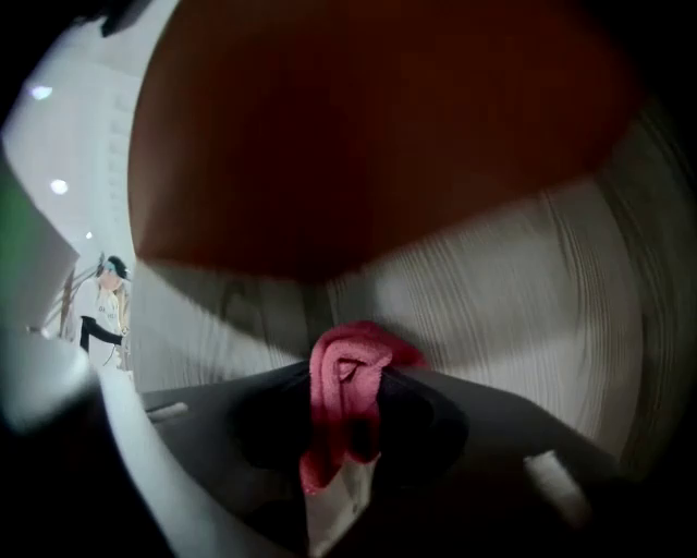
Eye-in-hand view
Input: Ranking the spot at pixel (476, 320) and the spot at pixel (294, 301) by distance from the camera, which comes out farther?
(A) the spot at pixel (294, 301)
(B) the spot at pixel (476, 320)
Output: (A)
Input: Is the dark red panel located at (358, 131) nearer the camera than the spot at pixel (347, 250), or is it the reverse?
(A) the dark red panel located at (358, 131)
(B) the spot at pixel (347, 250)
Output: (A)
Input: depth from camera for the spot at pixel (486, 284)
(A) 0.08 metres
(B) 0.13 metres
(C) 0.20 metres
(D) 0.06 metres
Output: (A)
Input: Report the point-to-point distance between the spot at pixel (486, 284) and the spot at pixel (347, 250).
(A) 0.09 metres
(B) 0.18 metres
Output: (A)
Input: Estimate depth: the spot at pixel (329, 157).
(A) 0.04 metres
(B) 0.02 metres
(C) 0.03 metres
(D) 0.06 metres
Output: (A)
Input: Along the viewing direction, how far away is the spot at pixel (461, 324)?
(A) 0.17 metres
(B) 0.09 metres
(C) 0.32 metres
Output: (B)
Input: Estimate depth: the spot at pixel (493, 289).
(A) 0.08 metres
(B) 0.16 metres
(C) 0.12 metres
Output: (A)
